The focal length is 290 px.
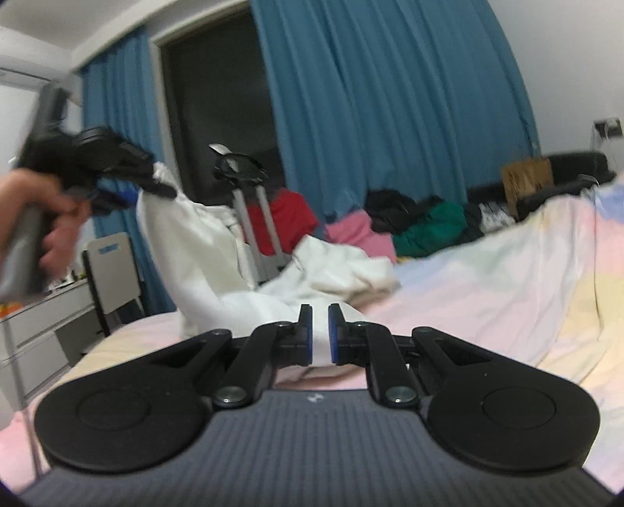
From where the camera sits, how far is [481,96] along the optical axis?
136.7 cm

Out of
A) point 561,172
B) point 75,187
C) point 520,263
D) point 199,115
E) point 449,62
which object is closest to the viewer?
point 75,187

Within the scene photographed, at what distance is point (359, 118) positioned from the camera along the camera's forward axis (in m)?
1.505

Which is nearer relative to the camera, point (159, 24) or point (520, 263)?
point (520, 263)

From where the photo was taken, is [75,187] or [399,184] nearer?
[75,187]

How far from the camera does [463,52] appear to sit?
1.315m

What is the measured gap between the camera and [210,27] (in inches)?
62.77

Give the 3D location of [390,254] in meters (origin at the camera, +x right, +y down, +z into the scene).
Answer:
(0.288, 0.030, 1.131)

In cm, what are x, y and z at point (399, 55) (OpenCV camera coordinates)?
(47.0, -110.7, 137.2)

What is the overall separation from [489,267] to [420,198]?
117.8 centimetres

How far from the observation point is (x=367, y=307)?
0.437 metres

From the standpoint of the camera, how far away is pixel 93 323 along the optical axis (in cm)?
149.1

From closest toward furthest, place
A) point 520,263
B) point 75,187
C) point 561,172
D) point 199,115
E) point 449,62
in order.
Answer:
point 75,187 < point 520,263 < point 561,172 < point 449,62 < point 199,115

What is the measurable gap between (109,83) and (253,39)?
1187 millimetres

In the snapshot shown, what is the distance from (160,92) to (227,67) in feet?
1.778

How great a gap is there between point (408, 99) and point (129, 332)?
65.16 inches

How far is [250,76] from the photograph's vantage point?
1657mm

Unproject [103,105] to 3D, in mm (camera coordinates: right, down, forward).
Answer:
(-1670, -1101, 1594)

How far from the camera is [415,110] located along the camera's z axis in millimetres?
1435

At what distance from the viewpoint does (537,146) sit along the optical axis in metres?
1.376

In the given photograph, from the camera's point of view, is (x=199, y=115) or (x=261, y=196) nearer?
(x=261, y=196)

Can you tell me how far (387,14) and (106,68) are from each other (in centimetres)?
214.1

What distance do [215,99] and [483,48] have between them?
5.959 ft
